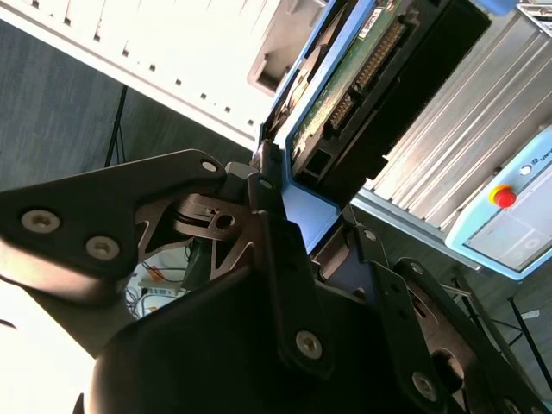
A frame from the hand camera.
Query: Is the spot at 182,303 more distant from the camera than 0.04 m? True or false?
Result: true
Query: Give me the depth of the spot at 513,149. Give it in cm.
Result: The camera is 54.8 cm from the spot at 513,149.
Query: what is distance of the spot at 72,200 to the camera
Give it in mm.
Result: 75 mm from the camera.
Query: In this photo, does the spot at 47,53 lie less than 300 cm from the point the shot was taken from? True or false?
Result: true
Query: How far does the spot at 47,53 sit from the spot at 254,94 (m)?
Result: Roughly 1.101 m in a straight line.
